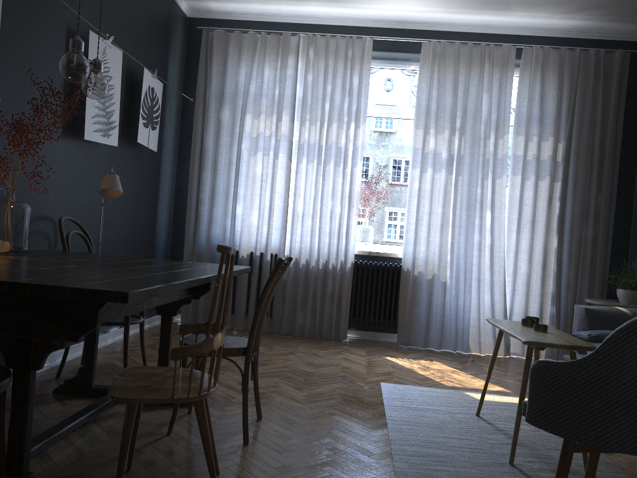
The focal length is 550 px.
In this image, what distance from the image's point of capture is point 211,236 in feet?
17.0

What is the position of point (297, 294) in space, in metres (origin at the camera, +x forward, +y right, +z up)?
(5.05, -0.19, -0.42)

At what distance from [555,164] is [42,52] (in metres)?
4.08

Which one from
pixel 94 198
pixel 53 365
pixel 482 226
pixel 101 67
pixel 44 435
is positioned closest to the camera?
pixel 44 435

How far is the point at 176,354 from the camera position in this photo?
5.52ft

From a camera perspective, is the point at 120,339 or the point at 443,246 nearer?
the point at 120,339

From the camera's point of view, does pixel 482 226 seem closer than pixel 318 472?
No

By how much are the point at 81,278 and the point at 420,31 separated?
4443 mm

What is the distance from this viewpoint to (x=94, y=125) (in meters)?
3.50

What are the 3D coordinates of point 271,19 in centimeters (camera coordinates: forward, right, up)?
(526, -45, 217)

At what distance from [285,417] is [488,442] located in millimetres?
989

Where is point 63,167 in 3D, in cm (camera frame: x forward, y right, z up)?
(336, -155, 49)

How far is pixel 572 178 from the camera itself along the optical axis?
4.92m

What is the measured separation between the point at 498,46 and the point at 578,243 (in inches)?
74.8

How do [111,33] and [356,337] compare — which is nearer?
[111,33]

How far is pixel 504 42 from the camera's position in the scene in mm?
5118

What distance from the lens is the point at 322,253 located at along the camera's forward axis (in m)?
5.05

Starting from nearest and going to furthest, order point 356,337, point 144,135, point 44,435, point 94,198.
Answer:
point 44,435 → point 94,198 → point 144,135 → point 356,337

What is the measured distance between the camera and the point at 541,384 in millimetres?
1749

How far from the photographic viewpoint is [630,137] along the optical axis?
5.04 metres

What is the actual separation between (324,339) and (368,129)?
6.83 feet

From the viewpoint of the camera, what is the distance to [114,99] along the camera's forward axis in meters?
3.75

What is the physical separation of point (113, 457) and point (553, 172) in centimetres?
426
